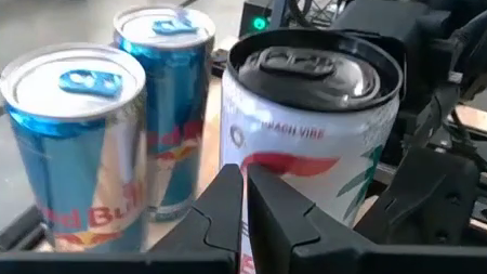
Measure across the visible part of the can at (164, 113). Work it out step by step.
Real span ≈ 14.0 cm
Opposite edges: (164, 5), (164, 220)
Span in pixels = 220 - 5 = 215 px
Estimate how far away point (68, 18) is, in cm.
299.4
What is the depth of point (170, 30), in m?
0.18
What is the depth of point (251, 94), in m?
0.11
